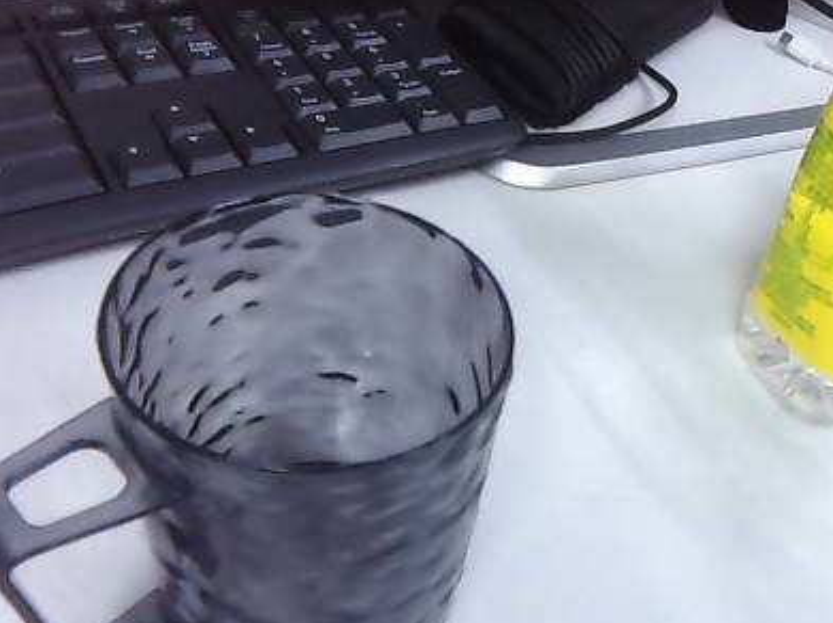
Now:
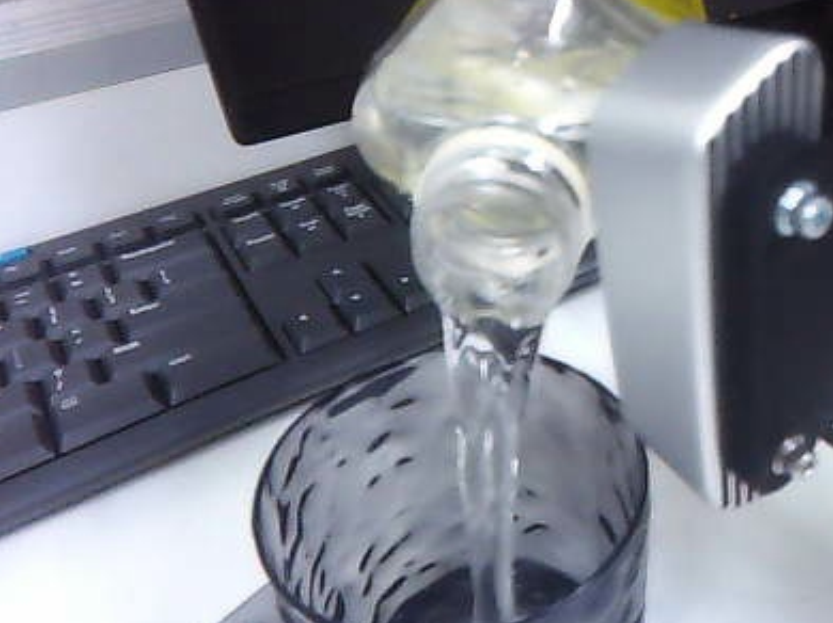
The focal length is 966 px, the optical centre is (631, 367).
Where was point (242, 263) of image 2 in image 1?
[66, 81]
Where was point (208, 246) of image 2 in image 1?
[27, 55]
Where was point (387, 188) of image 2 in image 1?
[240, 30]
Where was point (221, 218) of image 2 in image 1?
[44, 28]
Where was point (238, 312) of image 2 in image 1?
[58, 132]
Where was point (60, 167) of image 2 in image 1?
out of view
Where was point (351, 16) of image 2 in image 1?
out of view
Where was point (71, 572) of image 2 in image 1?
out of view
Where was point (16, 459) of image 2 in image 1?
out of view
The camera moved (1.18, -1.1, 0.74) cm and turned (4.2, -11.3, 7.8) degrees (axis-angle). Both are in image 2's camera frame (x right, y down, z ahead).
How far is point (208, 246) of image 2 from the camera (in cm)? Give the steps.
Match in image 1: (27, 55)
Lens distortion: small
Corrected for the turn = (27, 55) rotated by (-4.2, 11.3, -7.8) degrees = (246, 220)
Disparity in x = 246 - 208 = 38 px
Pixels from centre = 246 - 631 = -385 px
Depth = (focal length * move right - pixels from centre * move ahead) / disparity = (966 * 1.18 - (-385) * 0.74) / 38 = (1139.88 - (-284.9)) / 38 = 1424.78 / 38 = 37.5 cm
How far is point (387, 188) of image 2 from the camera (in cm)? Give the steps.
Match in image 1: (240, 30)
Lens distortion: small
Corrected for the turn = (240, 30) rotated by (-4.2, 11.3, -7.8) degrees = (419, 164)
Disparity in x = 419 - 387 = 32 px
Pixels from centre = 419 - 631 = -212 px
Depth = (focal length * move right - pixels from centre * move ahead) / disparity = (966 * 1.18 - (-212) * 0.74) / 32 = (1139.88 - (-156.88)) / 32 = 1296.76 / 32 = 40.5 cm
